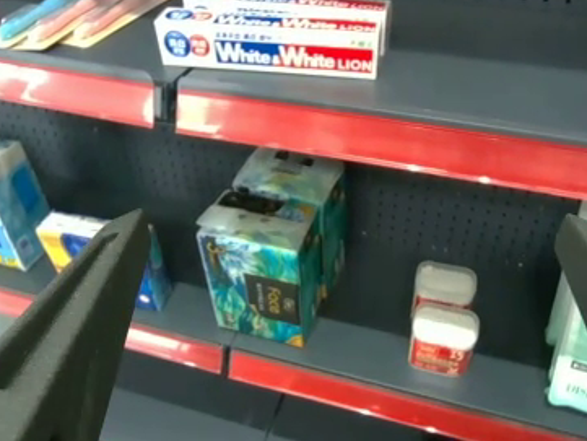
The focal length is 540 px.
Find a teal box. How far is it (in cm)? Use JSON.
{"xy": [270, 246], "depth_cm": 61.9}
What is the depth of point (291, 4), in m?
0.508
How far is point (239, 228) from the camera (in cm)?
63.3
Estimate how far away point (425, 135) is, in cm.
43.2
